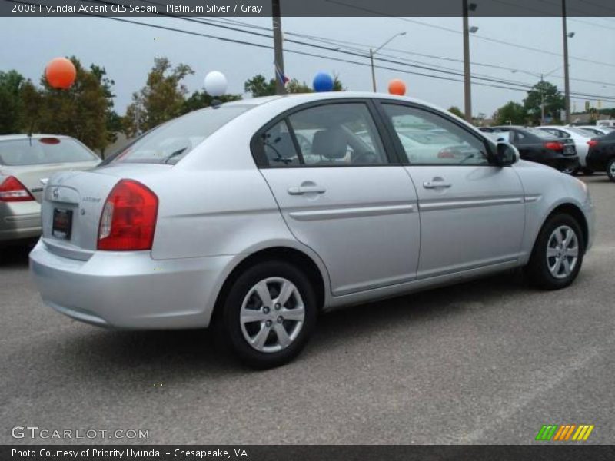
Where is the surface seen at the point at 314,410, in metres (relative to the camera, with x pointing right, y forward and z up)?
(0.03, 3.05, -0.89)

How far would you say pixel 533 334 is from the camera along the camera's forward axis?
13.4 feet

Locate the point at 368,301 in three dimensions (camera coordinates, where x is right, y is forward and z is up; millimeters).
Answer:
(402, 4078, -467)

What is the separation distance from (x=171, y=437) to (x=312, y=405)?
0.71 m

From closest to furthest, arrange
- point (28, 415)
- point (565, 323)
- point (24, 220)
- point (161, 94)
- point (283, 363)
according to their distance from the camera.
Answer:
1. point (28, 415)
2. point (283, 363)
3. point (565, 323)
4. point (24, 220)
5. point (161, 94)

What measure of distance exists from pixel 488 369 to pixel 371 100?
1.92 m

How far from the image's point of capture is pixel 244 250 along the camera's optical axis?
133 inches

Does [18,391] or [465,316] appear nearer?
[18,391]

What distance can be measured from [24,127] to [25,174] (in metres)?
32.7

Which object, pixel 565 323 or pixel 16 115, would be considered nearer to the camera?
pixel 565 323

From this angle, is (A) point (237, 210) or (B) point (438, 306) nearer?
(A) point (237, 210)

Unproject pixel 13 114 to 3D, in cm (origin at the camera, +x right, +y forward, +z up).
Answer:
(-2057, 4341, 815)

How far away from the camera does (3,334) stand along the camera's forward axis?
14.5 feet

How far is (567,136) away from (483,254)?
46.6 feet

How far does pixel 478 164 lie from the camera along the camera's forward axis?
15.2 ft

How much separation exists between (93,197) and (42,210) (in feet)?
2.76

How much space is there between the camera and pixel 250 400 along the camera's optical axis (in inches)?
125

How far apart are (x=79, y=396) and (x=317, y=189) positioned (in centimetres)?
175

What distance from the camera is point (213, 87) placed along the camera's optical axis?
14578 millimetres

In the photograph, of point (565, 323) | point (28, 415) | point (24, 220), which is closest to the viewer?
point (28, 415)

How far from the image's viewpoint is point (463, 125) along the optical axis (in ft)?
15.3

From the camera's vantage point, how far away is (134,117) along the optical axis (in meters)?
42.3

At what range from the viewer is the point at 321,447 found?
270 cm
